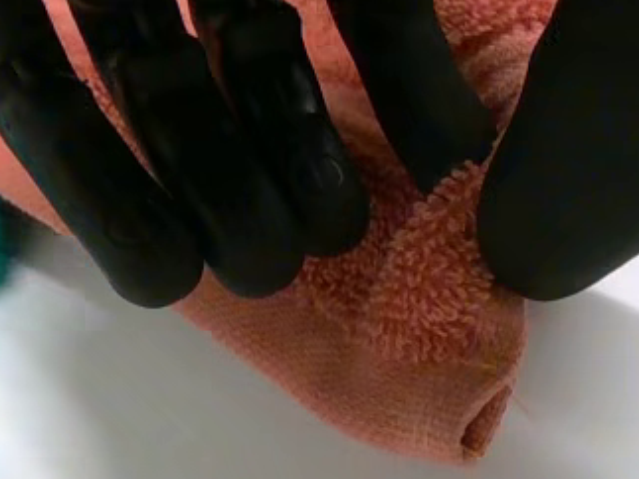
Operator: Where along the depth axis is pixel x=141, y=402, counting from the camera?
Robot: Close to 153 mm.
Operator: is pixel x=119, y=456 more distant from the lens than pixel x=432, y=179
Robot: yes
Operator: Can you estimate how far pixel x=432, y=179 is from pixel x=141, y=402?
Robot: That's roughly 73 mm.
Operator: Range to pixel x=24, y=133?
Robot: 113 mm from the camera.
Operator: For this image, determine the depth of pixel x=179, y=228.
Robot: It's 116 mm away.
